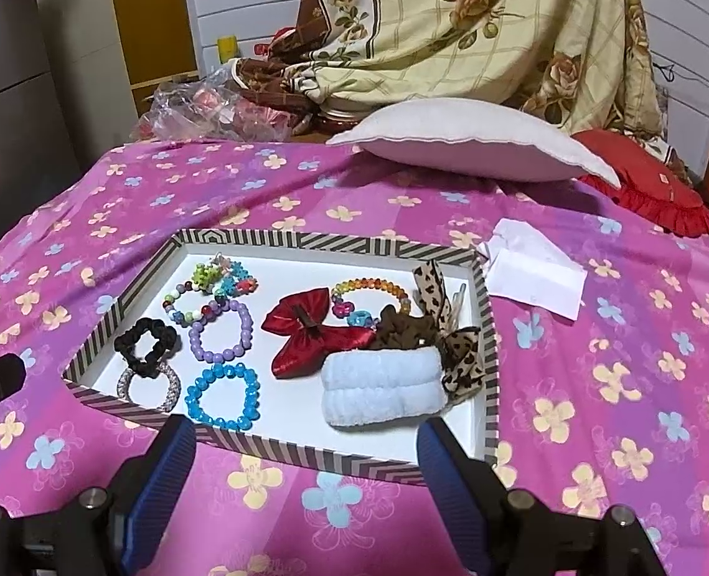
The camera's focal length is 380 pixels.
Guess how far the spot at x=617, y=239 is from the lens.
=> approximately 442 mm
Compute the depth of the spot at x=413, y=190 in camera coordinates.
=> approximately 559 mm
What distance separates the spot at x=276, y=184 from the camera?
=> approximately 537 mm
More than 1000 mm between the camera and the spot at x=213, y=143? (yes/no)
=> no
